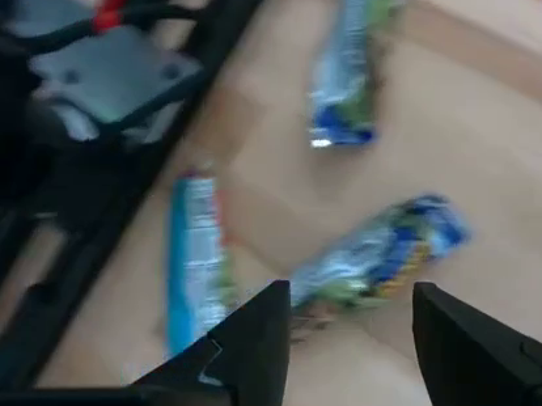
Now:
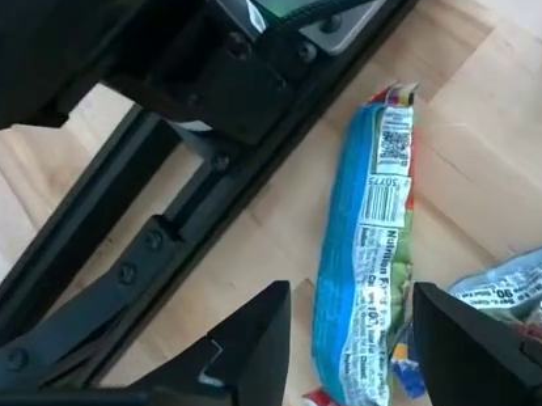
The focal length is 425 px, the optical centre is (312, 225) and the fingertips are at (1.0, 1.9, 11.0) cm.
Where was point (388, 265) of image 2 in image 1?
[213, 290]
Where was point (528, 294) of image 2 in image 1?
[304, 293]
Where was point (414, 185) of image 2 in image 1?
[227, 229]
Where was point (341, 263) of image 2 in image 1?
[179, 298]
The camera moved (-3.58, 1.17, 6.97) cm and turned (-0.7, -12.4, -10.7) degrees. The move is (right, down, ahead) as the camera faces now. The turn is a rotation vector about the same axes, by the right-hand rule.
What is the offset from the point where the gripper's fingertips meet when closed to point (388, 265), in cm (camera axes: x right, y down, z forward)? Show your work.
Same point in image 1: (213, 290)
Lens distortion: small
With the camera's turn undone = (213, 290) rotated by (0.7, 12.4, 10.7) degrees = (297, 272)
Parallax in x = 297 - 388 = -91 px
Pixels from centre = 297 - 312 = -15 px
Depth = (focal length * move right - pixels from centre * move ahead) / parallax = (425 * (-3.58) - (-15) * 6.97) / (-91) = (-1521.5 - (-104.55)) / (-91) = -1416.95 / (-91) = 15.6 cm
Right of the camera = (x - centre x) * depth / focal length = (388 - 312) * 15.6 / 425 = 2.8 cm
Down from the camera = (y - centre y) * depth / focal length = (265 - 225) * 15.6 / 425 = 1.5 cm
Offset = (right, down, depth) - fingertips = (2.8, 1.5, 15.6) - (1.0, 1.9, 11.0) = (1.8, -0.4, 4.6) cm
Would closing now pinch that exact spot? no
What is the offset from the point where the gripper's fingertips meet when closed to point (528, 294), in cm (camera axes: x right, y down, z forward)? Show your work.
Same point in image 1: (304, 293)
Lens distortion: small
With the camera's turn undone = (304, 293) rotated by (0.7, 12.4, 10.7) degrees = (384, 295)
Parallax in x = 384 - 528 = -144 px
Pixels from centre = 384 - 312 = 72 px
Depth = (focal length * move right - pixels from centre * move ahead) / parallax = (425 * (-3.58) - 72 * 6.97) / (-144) = (-1521.5 - 501.84) / (-144) = -2023.34 / (-144) = 14.1 cm
Right of the camera = (x - centre x) * depth / focal length = (528 - 312) * 14.1 / 425 = 7.2 cm
Down from the camera = (y - centre y) * depth / focal length = (294 - 225) * 14.1 / 425 = 2.3 cm
Offset = (right, down, depth) - fingertips = (7.2, 2.3, 14.1) - (1.0, 1.9, 11.0) = (6.2, 0.4, 3.1) cm
Would closing now pinch that exact spot? no
